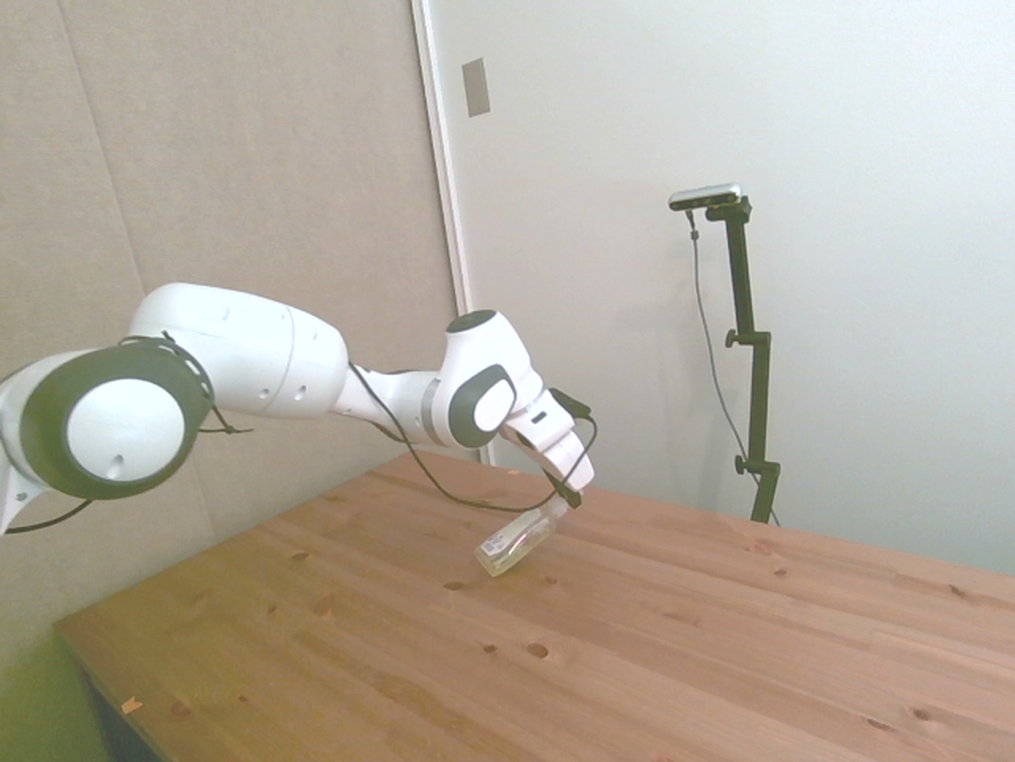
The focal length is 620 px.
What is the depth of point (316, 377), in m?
0.570
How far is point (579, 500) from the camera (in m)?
0.946
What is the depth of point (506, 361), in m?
0.781
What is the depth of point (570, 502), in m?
0.936
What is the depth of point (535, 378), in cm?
82.5
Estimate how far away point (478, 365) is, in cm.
75.3
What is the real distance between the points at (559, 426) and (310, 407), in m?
0.331
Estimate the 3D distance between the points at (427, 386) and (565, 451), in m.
0.195
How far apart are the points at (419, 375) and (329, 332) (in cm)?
21.8
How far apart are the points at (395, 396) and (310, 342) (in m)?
0.234
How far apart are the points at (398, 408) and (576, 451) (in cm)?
23.3
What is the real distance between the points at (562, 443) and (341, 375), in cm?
32.2
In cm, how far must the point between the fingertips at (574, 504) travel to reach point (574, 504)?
1.3
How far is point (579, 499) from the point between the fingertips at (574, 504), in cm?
1.6
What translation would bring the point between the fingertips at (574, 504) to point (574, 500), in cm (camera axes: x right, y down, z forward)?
-0.2, -0.8, -1.6
